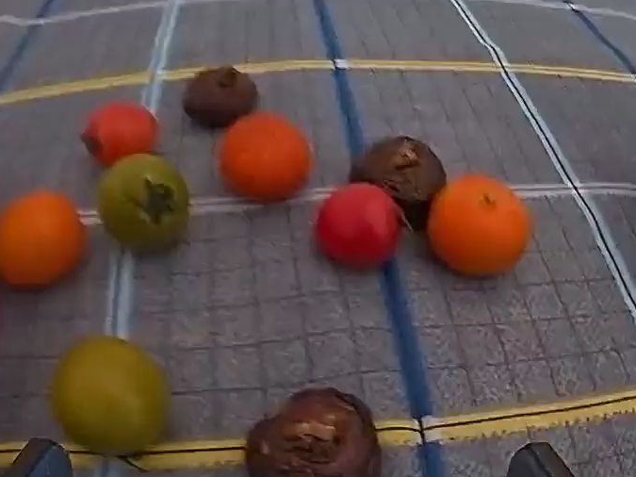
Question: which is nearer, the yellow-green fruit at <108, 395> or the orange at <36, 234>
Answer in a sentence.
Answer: The yellow-green fruit is closer.

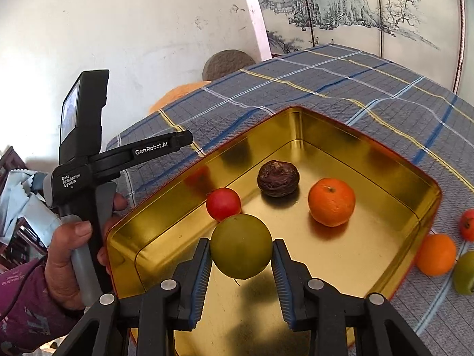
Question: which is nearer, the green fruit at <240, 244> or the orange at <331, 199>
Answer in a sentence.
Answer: The green fruit is closer.

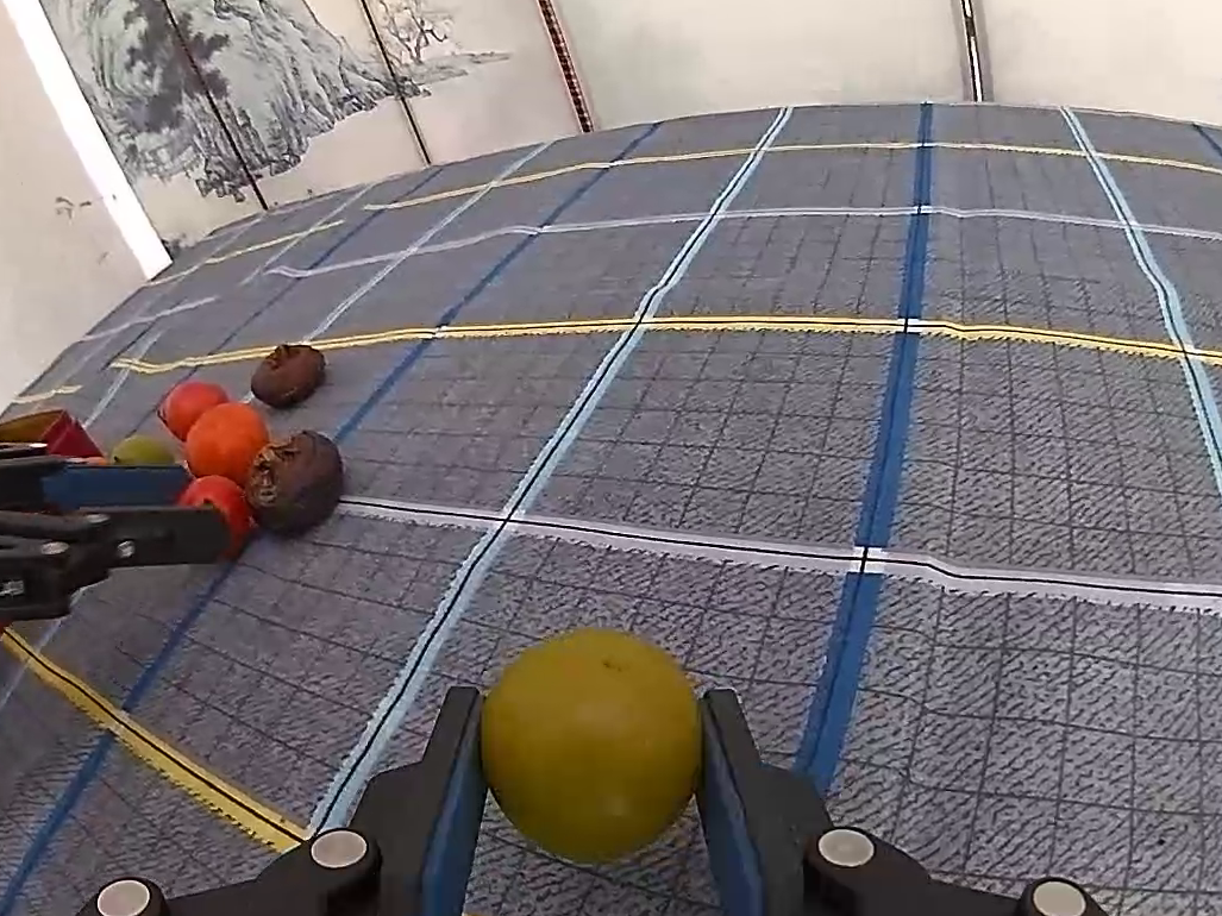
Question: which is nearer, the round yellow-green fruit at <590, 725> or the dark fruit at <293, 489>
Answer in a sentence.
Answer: The round yellow-green fruit is closer.

